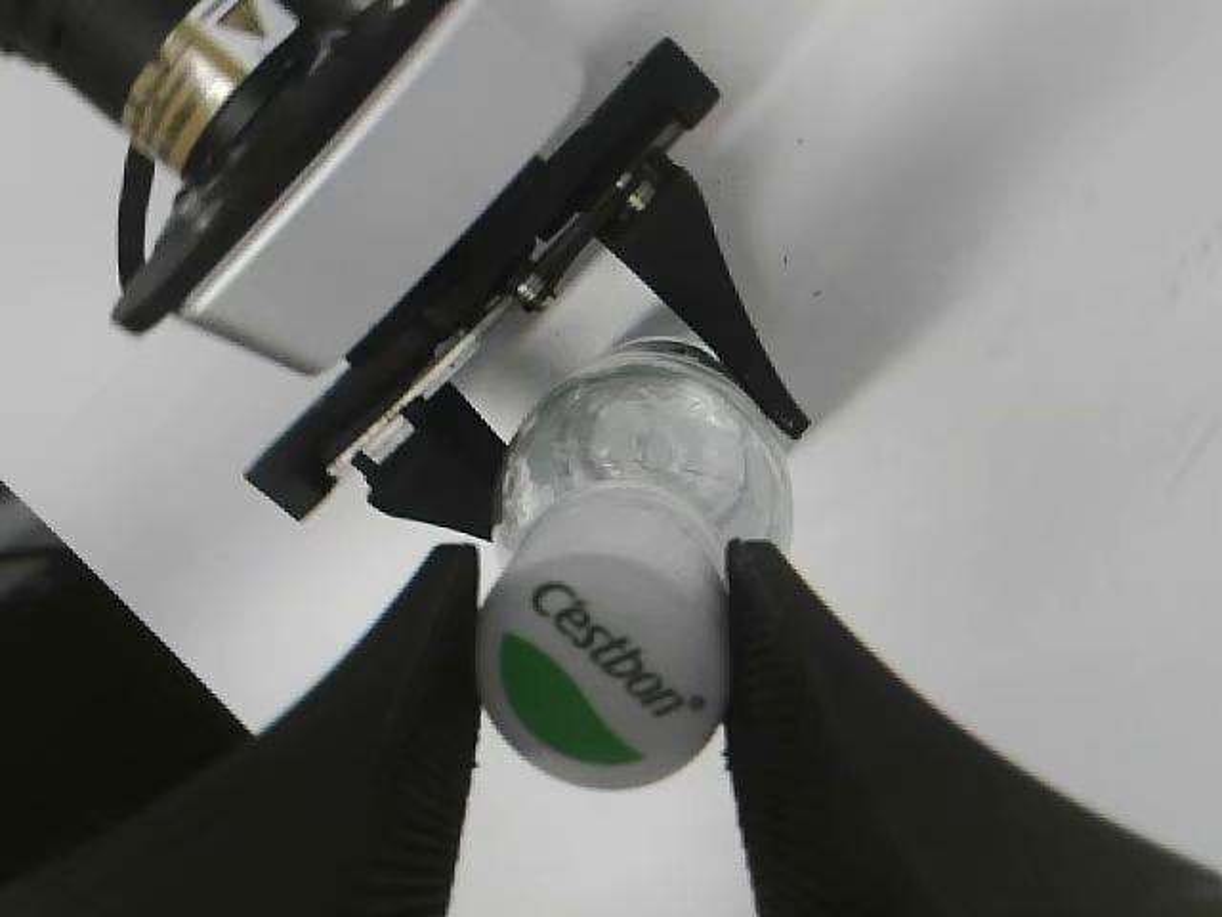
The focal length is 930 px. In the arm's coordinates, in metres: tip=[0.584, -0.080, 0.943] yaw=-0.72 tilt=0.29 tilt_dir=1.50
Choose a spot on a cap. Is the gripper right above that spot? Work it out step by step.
Cap: pixel (602, 669)
Where the gripper would land: (606, 619)
Offset right in the image: about 0.002 m
Offset up in the image: about 0.001 m
Image right, in the arm's axes = (cos(yaw), sin(yaw)) = (cos(-0.72), sin(-0.72)) = (0.752, -0.659)
Image up, in the arm's axes = (-sin(yaw), cos(yaw)) = (0.659, 0.752)
Move = offset right * image right + offset up * image up = 0.002 * (0.752, -0.659) + 0.001 * (0.659, 0.752) = (0.002, -0.001) m
Goal = tip + move = (0.584, -0.080) + (0.002, -0.001) = (0.586, -0.081) m
Length of the move = sqrt(0.002^2 + (-0.001)^2) = 0.002 m
Lined up (within 0.02 m)? 0.002 < 0.02, so yes
